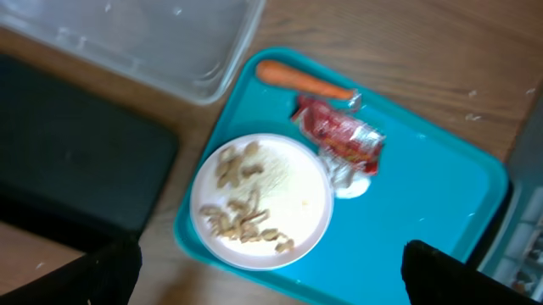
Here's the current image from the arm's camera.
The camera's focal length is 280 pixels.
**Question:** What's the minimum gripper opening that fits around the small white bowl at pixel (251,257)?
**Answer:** 7.4 inches

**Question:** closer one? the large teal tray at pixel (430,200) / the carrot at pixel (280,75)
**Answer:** the carrot

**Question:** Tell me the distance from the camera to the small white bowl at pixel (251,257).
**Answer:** 15.2 inches

